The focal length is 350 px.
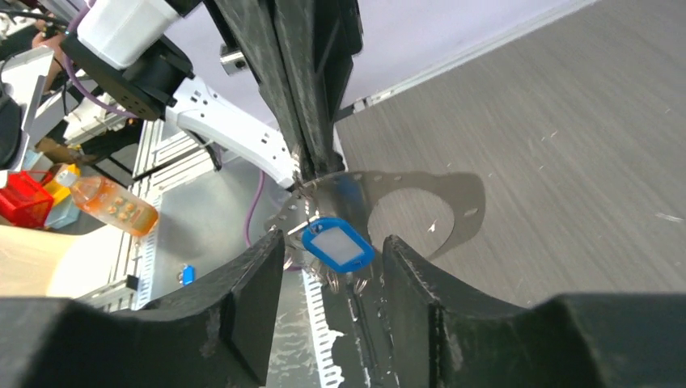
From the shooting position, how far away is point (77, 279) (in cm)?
134.8

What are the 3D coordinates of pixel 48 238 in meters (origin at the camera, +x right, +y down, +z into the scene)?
(-1.243, 0.173, 1.479)

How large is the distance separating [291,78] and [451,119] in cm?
56.5

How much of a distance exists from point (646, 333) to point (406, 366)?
7.6 cm

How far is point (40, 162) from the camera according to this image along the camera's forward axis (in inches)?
106.90

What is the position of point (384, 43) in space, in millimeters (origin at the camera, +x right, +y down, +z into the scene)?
(96, -325, 730)

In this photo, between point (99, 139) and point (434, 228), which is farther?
point (99, 139)

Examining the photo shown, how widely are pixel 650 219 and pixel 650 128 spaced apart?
0.490 ft

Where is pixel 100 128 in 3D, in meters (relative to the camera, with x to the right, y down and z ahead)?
(-0.796, -0.233, 1.158)

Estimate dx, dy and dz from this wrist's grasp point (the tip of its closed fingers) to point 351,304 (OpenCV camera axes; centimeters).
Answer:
(2.2, 14.4, 38.4)

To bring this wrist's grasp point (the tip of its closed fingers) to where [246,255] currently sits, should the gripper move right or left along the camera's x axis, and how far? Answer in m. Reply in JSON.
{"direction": "left", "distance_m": 0.027}

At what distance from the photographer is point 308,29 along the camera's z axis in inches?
5.19

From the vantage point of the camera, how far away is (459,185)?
0.568 m

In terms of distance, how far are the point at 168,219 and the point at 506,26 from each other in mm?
865

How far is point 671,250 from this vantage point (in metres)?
0.416

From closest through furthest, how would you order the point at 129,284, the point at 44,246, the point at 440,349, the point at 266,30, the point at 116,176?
the point at 440,349
the point at 266,30
the point at 129,284
the point at 44,246
the point at 116,176

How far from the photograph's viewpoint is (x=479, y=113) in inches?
24.66

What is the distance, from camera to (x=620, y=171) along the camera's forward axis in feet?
1.589

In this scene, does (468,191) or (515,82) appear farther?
(515,82)

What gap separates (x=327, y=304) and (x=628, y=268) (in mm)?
401

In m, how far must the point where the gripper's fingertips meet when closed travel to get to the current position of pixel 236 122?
0.372

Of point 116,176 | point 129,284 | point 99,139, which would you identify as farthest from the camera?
point 116,176

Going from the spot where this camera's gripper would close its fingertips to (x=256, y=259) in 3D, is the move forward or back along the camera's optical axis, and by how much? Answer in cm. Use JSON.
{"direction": "back", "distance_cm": 4.0}

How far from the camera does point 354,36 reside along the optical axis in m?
0.181

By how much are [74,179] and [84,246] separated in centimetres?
96.6

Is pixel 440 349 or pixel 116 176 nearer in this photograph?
pixel 440 349

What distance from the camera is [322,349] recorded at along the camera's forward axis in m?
0.514
